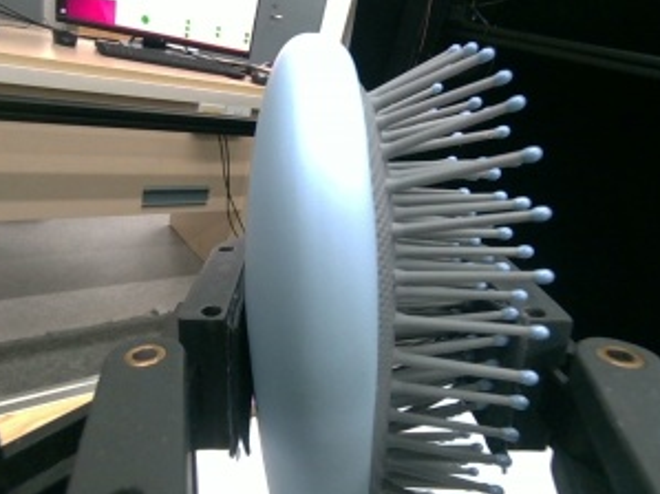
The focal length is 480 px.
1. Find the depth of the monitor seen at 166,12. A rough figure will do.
About 1.4 m
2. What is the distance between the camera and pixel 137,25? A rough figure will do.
About 1.4 m
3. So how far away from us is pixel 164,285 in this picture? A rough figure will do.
About 1.6 m
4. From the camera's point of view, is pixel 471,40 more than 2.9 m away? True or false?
False
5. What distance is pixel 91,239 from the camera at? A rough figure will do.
About 1.8 m
